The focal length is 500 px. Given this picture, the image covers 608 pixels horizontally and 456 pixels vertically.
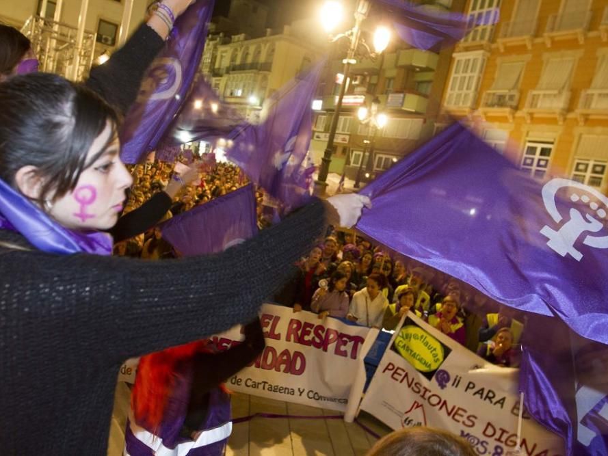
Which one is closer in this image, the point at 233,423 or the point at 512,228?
the point at 512,228

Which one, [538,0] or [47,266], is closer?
[47,266]

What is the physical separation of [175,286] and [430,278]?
88.8 inches

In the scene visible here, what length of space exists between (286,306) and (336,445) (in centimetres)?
170

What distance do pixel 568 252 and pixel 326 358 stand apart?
3827mm

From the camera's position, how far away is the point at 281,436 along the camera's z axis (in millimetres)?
5134

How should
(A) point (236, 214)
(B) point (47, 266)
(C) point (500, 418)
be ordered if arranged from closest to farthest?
(B) point (47, 266), (A) point (236, 214), (C) point (500, 418)

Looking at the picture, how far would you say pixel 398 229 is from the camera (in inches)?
112

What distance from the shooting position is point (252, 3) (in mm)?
68722

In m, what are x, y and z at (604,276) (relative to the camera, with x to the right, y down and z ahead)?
(1.53, 0.25, 2.55)

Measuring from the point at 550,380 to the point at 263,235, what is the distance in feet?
8.18

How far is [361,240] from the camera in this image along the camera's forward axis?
12473 mm

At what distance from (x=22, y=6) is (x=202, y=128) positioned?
29.4 m

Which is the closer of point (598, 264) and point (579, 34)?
point (598, 264)

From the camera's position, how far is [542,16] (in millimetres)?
22390

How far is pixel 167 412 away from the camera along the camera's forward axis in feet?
9.85

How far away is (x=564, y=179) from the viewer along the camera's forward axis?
2.81 m

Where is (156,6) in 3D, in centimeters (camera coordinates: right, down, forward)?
(-68, -102, 228)

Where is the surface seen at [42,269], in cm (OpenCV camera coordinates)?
(-59, 9, 111)

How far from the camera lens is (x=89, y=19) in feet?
82.1

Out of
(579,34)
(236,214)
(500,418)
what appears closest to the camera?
(236,214)

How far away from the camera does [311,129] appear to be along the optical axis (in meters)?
3.68

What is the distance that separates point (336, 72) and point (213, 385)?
3487cm
